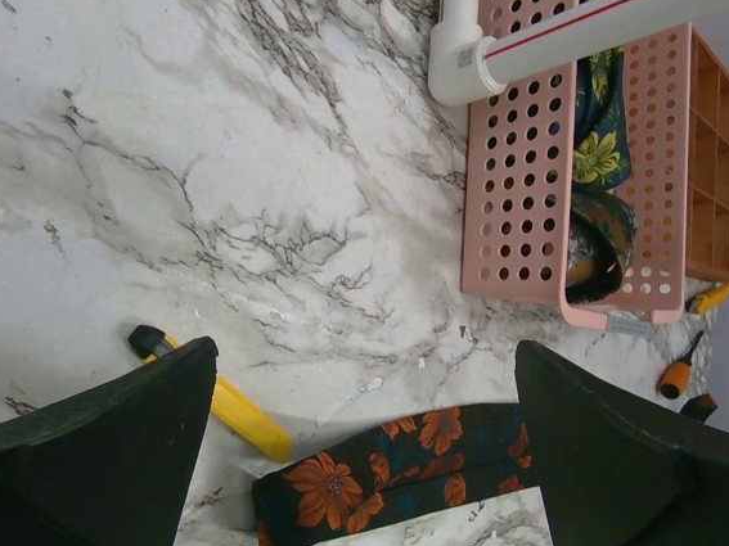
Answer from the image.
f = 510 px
Is the right half of the image free of the yellow utility knife at (x=149, y=342)? Answer: yes
Suppose a check flags an error unless the yellow utility knife at (x=149, y=342) sits left of the gripper from the camera's view. Would the check pass? Answer: yes
